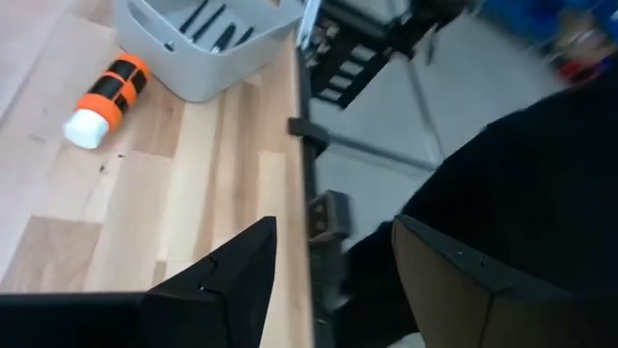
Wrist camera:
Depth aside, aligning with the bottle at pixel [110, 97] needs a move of 0.19 m to the left and 0.03 m up.
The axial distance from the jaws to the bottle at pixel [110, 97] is 0.19 m.
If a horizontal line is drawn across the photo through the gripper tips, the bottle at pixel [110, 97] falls above it.
